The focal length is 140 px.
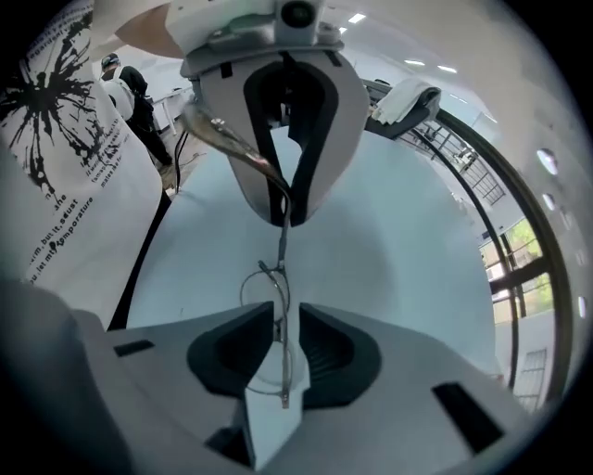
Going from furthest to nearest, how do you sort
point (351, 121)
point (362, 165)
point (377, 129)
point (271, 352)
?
point (377, 129) > point (362, 165) > point (271, 352) > point (351, 121)

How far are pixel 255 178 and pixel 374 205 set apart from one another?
0.841 ft

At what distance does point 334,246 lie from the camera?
19.3cm

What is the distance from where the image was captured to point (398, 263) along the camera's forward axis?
18.6 cm

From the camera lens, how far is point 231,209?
8.12 inches

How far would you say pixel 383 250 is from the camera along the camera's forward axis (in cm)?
19.5

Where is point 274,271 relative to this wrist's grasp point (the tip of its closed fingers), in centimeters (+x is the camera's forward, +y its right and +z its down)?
(6.2, -1.2, -1.0)

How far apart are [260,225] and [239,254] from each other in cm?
5.1

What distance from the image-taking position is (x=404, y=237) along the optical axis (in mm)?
212

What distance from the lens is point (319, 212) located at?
0.219 m

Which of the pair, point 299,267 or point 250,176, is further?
point 299,267

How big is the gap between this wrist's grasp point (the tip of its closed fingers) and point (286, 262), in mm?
72

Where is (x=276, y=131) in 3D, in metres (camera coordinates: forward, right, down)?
(0.358, -0.040, -0.312)

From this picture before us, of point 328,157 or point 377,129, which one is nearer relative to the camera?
point 328,157

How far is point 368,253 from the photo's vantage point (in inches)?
7.52

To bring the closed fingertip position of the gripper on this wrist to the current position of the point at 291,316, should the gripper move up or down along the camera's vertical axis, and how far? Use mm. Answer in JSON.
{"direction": "down", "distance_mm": 38}

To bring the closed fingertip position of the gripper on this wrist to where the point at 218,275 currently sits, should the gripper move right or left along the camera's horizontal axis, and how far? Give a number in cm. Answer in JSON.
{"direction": "left", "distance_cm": 8.2}

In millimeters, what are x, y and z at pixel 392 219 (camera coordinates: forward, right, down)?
(230, 194, -32)

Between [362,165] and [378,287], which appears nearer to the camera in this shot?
[378,287]

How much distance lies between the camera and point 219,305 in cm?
14.3

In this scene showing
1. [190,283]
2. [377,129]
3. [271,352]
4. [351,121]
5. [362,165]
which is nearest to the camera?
[351,121]

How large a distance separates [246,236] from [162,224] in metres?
0.151

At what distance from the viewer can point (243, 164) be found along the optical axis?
0.061m

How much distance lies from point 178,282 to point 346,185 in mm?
325

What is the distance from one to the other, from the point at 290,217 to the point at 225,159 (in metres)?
0.284

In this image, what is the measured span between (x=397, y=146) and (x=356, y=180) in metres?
0.428

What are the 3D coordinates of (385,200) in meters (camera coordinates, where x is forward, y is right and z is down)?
(0.254, 0.200, -0.074)
